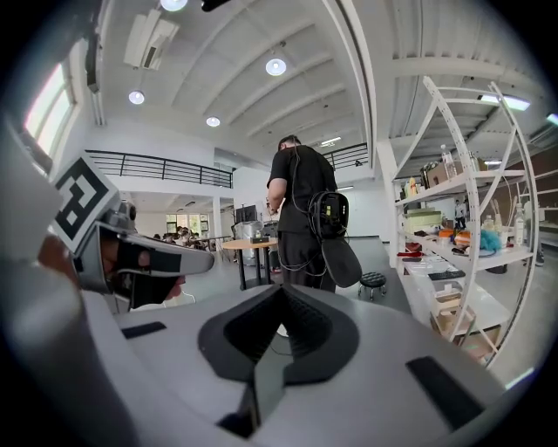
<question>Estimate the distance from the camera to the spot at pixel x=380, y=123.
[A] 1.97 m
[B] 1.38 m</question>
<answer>B</answer>
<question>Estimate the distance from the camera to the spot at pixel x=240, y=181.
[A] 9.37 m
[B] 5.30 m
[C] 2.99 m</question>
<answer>B</answer>
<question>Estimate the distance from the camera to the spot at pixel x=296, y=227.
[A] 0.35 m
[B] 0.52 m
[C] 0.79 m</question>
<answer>C</answer>
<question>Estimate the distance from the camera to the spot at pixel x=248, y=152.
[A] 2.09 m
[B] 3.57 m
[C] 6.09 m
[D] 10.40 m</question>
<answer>C</answer>
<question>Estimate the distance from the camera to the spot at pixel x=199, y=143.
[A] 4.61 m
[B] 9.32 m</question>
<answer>A</answer>
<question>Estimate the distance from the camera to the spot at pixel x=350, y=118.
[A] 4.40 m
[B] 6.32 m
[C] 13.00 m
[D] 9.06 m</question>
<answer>A</answer>
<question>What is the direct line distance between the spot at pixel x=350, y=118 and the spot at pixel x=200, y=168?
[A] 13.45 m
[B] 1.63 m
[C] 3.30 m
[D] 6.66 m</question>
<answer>D</answer>
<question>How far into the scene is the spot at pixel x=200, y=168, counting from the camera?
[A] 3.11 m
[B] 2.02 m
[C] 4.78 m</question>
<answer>C</answer>
